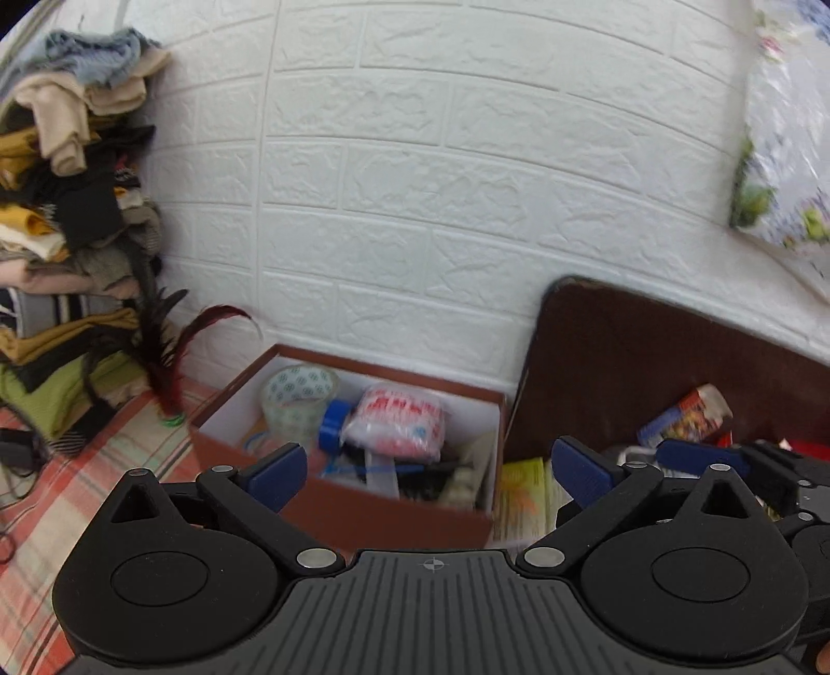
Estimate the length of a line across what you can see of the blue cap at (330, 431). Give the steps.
True span ≈ 5.2 cm
Endpoints: (325, 451), (340, 400)
Span in the image = sqrt((340 - 325)^2 + (451 - 400)^2) = 53 px
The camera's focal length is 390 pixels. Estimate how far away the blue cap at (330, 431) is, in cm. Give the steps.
Distance = focal length * true span / span in the image = 390 * 5.2 / 53 = 38.3 cm
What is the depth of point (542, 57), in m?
0.264
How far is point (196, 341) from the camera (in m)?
0.492
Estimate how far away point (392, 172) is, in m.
0.343
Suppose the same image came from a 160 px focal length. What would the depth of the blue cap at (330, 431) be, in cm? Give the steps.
Distance = focal length * true span / span in the image = 160 * 5.2 / 53 = 15.7 cm
